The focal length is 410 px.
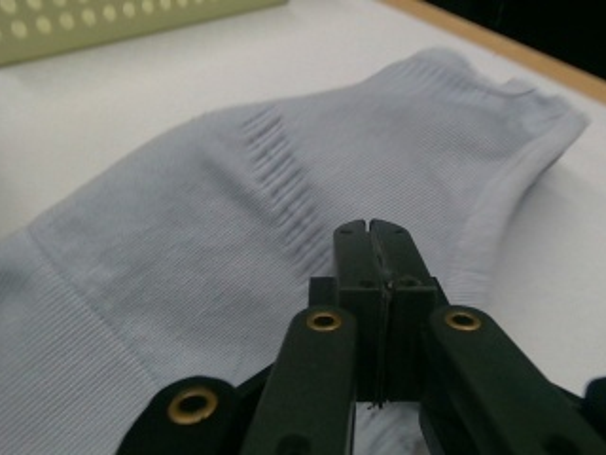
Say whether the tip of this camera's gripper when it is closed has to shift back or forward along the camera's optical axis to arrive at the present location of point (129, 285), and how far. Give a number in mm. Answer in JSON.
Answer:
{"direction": "forward", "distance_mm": 25}

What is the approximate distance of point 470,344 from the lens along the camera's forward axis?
0.063 metres

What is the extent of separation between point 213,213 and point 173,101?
156 mm

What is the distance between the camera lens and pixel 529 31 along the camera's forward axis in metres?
1.652

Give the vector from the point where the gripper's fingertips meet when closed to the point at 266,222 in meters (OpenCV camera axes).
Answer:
(-0.030, -0.008, 0.044)

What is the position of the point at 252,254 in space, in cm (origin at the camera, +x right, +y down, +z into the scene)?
(-1.8, 1.0, 15.1)

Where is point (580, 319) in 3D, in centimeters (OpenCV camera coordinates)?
(12.7, 4.2, 17.9)

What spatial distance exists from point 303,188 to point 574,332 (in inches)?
5.38

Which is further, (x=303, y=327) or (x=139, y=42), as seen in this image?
(x=139, y=42)

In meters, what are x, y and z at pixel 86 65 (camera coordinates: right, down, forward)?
(-0.155, -0.117, 0.307)

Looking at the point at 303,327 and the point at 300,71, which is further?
the point at 300,71

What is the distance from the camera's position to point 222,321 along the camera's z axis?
0.139m

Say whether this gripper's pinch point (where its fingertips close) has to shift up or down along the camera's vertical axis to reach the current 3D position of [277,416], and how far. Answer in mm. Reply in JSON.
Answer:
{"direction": "down", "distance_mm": 17}

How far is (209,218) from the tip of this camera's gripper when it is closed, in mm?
70

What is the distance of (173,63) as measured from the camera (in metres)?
0.316

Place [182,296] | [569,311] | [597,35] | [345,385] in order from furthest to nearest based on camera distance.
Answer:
[597,35], [569,311], [182,296], [345,385]

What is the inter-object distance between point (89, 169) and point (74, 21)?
0.489 feet

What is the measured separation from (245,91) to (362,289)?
24.6cm

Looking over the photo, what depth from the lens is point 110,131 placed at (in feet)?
0.836

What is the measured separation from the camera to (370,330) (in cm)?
7.9

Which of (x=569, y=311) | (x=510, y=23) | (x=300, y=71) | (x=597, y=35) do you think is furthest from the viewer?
(x=510, y=23)

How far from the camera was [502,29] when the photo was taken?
1.679 m

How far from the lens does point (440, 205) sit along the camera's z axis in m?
0.166

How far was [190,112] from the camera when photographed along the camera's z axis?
0.273 meters

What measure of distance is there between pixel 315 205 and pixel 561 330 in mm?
125

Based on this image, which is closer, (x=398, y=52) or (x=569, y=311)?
(x=569, y=311)

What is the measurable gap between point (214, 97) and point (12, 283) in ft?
0.624
